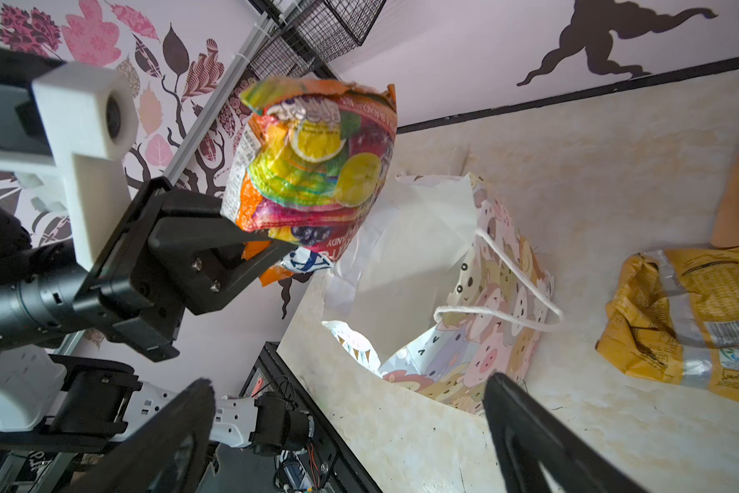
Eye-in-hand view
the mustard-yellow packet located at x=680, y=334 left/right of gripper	right
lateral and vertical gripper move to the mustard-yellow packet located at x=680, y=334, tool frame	0.34 m right; 0.13 m down
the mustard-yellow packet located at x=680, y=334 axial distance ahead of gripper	0.14 m
